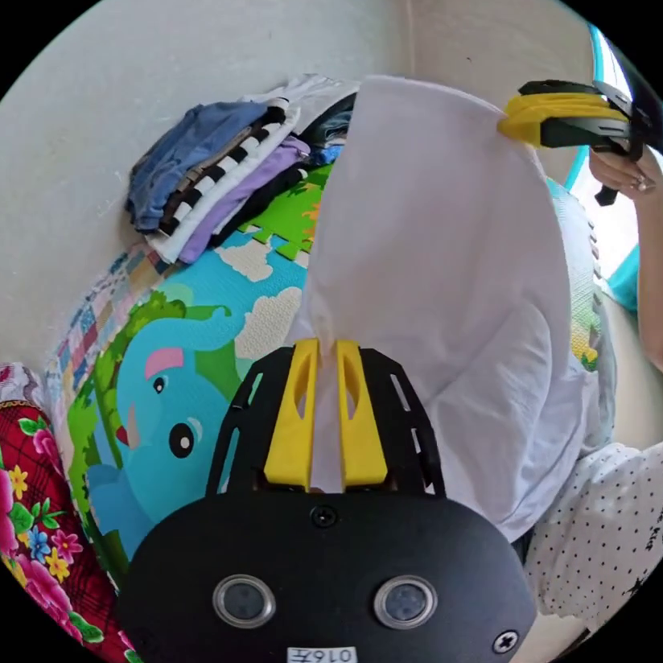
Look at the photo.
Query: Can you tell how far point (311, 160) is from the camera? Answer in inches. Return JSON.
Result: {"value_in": 18.0}
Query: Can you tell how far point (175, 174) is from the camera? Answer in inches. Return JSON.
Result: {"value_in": 11.3}
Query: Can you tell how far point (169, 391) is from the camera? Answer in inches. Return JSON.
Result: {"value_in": 10.4}
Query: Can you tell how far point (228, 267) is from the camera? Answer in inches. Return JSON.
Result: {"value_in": 13.8}
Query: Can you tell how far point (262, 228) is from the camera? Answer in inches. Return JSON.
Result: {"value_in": 15.1}
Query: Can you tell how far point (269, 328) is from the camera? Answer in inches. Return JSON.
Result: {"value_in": 11.2}
